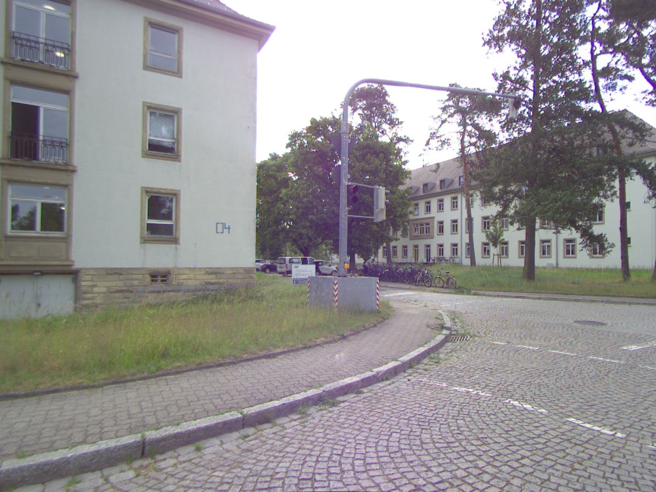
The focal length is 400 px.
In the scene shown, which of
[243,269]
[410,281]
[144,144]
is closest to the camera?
[144,144]

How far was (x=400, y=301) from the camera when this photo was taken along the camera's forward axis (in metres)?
14.7

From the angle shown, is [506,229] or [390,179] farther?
[506,229]

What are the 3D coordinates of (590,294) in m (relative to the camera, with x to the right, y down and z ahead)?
(11.22, 1.99, 16.91)

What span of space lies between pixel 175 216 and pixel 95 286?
406cm

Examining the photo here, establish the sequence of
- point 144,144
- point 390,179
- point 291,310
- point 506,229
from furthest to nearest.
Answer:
point 506,229 → point 390,179 → point 144,144 → point 291,310

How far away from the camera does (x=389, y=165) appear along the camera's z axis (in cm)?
3374

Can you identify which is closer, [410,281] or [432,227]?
[410,281]

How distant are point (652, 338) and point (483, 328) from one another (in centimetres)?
319

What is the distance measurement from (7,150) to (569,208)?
81.6 feet

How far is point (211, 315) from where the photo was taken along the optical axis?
320 inches

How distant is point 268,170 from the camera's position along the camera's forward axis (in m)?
54.9

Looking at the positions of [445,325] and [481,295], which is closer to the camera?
[445,325]

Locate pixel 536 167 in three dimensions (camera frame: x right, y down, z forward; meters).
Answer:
(10.66, -3.84, 20.39)

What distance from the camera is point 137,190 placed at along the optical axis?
55.5 ft

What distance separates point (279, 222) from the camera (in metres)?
52.7

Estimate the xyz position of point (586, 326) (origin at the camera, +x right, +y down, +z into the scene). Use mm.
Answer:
(5852, 1761, 8958)

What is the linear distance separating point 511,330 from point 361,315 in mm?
3392

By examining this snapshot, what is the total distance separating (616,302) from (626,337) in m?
7.64

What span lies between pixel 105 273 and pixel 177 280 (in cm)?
268

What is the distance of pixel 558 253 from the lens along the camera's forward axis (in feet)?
153

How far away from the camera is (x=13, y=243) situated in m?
15.0

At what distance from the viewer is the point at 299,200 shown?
31.3m
